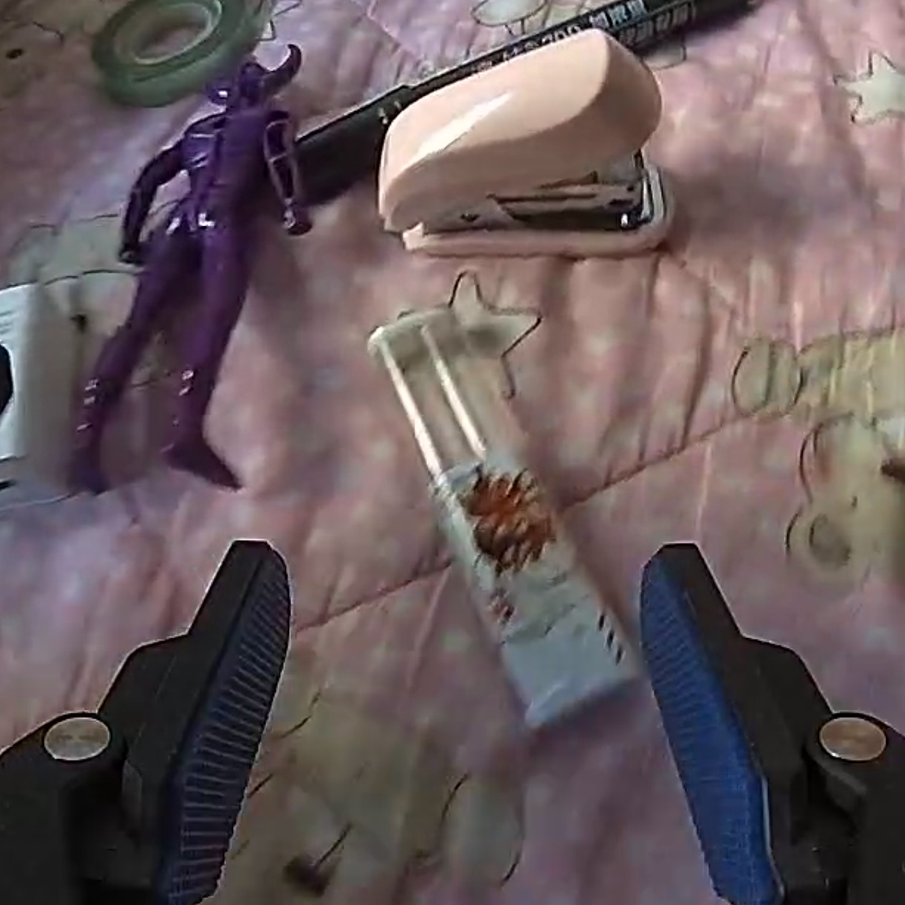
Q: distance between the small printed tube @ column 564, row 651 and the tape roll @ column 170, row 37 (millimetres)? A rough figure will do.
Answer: Approx. 201mm
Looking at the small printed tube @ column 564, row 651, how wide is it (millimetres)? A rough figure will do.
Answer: Approx. 19mm
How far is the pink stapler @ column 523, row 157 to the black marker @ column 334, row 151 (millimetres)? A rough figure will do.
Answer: Approx. 54mm
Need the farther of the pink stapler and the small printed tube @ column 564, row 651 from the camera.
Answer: The pink stapler
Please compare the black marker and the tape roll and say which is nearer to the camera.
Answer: The black marker
